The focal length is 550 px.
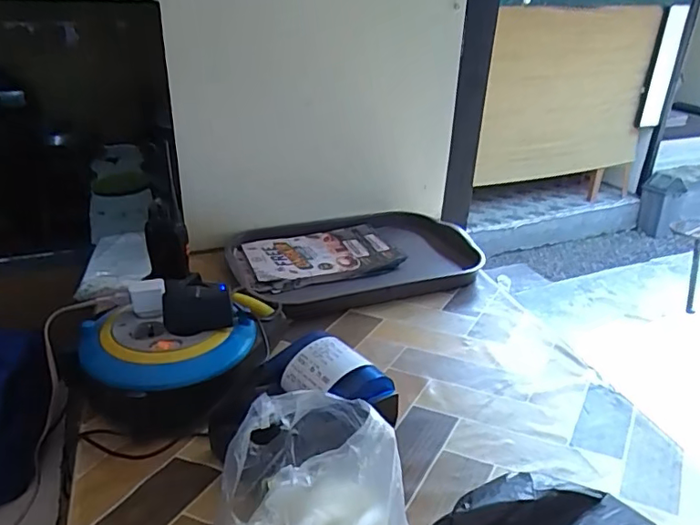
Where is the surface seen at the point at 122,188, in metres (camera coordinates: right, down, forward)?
(-1.110, -0.363, 2.685)

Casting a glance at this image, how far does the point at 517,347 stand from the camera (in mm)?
739

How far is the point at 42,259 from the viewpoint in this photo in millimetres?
888

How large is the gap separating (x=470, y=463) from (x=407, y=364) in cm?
16.3

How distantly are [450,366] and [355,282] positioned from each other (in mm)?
236

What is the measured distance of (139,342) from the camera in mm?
565

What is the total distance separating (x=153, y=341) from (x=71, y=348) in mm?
92

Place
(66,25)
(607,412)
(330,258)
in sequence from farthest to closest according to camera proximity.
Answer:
(66,25) > (330,258) > (607,412)

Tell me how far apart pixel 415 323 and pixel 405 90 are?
449 millimetres

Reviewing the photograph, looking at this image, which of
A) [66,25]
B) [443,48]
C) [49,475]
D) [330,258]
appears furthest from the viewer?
[66,25]

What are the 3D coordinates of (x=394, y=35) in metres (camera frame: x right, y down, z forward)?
(0.070, -0.358, 0.866)

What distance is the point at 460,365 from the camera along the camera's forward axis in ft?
2.274

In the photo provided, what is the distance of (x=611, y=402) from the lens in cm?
64.2

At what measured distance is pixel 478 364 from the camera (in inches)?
27.54

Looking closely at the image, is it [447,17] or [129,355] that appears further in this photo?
[447,17]

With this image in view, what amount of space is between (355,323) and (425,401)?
0.571ft

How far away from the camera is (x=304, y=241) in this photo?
95.3cm

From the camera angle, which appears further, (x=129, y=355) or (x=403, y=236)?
(x=403, y=236)

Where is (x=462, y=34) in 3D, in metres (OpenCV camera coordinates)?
(0.215, -0.437, 1.052)

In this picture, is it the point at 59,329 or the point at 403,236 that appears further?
the point at 403,236

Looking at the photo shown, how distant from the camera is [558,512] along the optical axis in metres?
0.443

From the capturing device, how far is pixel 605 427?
60.4cm

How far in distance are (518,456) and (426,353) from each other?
0.185 m
